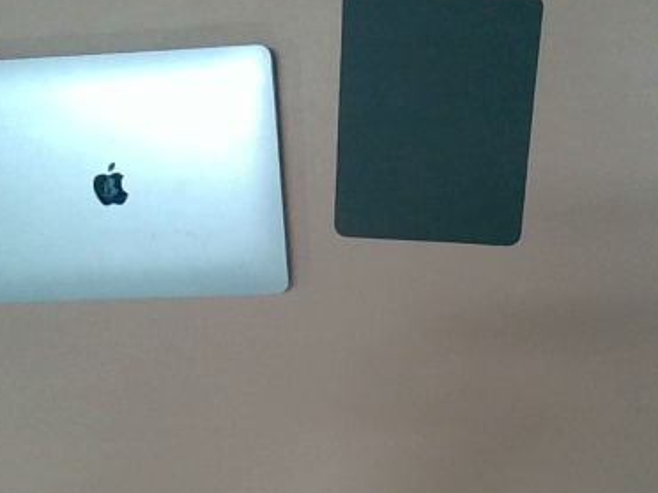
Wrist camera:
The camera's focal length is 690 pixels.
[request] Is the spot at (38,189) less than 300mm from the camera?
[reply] nope
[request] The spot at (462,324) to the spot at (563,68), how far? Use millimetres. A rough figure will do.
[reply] 237mm
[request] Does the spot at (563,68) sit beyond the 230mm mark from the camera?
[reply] yep
